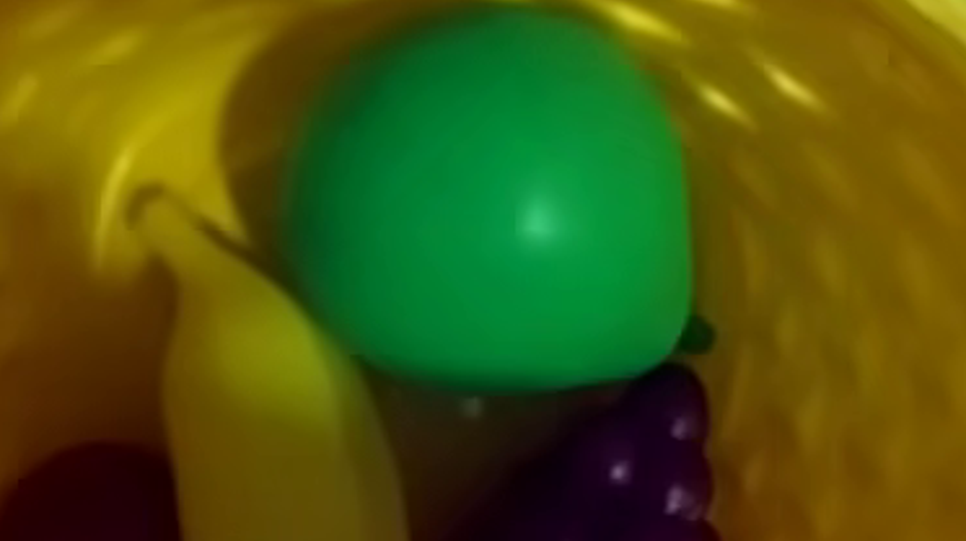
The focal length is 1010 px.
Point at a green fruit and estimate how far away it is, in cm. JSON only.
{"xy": [490, 242], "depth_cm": 15.1}
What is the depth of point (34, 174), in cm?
16.8
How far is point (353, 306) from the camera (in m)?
0.163
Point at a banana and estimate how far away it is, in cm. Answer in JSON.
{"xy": [286, 472], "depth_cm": 17.2}
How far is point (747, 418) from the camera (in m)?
0.188
